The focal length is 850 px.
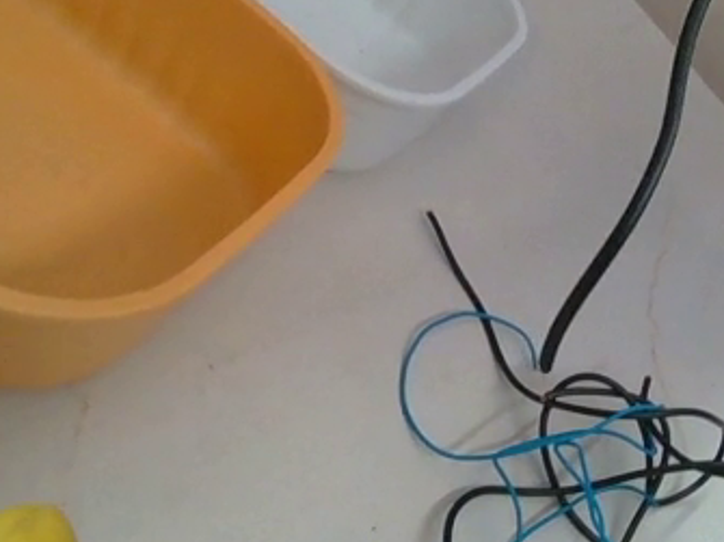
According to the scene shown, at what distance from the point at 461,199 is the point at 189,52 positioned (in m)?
0.148

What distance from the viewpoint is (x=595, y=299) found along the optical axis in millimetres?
425

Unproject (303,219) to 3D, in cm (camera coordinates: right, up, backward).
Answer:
(-2.3, 2.2, -36.3)

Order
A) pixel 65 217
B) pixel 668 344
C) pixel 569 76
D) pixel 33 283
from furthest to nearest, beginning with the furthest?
pixel 569 76
pixel 668 344
pixel 65 217
pixel 33 283

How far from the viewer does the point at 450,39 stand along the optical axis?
45.2 centimetres

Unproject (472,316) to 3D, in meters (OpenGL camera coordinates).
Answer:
(0.049, -0.020, -0.375)

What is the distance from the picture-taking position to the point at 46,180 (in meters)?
0.314

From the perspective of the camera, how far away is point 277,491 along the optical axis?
0.944 feet

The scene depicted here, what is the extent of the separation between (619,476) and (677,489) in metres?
0.059

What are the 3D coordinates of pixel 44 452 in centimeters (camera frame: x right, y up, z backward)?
(-9.1, -5.2, -26.4)

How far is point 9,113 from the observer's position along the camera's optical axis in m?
0.323

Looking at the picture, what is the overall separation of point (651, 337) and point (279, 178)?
0.217 metres

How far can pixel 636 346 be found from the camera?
1.370 feet

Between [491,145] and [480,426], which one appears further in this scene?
[491,145]

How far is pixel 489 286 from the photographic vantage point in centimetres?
39.2

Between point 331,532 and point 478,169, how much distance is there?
0.712 ft

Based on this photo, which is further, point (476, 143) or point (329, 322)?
point (476, 143)

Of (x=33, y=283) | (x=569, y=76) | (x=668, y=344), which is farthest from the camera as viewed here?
(x=569, y=76)

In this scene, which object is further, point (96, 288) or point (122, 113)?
point (122, 113)

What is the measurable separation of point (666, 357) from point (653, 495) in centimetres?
9.8

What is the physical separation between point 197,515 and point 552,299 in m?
0.205

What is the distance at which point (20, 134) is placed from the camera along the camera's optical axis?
0.320 m

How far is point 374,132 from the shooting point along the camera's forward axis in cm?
35.4
